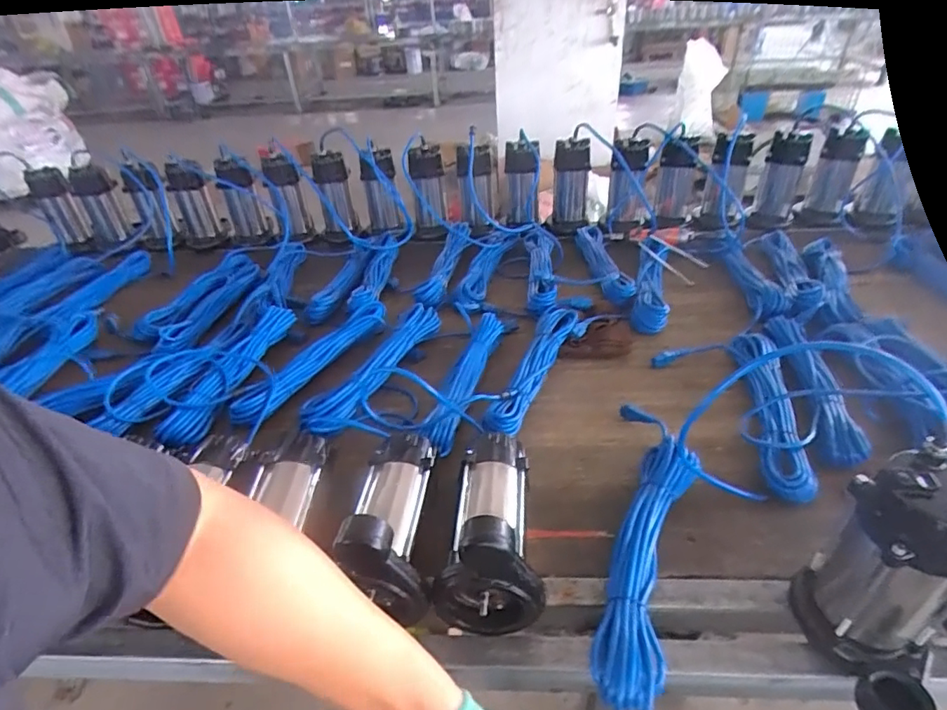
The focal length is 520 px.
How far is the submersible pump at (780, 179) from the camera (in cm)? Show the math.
Edges: (795, 129), (765, 228)
Actual span ≈ 25.6 cm
Span in pixels = √((795 - 765)² + (228 - 129)²) = 103 px
Depth = focal length × actual span / span in pixels = 520 × 25.6 / 103 = 129.2 cm
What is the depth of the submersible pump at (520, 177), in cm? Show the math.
Edges: (521, 140), (521, 225)
Actual span ≈ 22.7 cm
Span in pixels = 225 - 140 = 85 px
Depth = focal length × actual span / span in pixels = 520 × 22.7 / 85 = 138.9 cm
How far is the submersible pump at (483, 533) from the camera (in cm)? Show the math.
Edges: (483, 434), (511, 633)
Actual span ≈ 24.5 cm
Span in pixels = √((511 - 483)² + (633 - 434)²) = 201 px
Depth = focal length × actual span / span in pixels = 520 × 24.5 / 201 = 63.4 cm
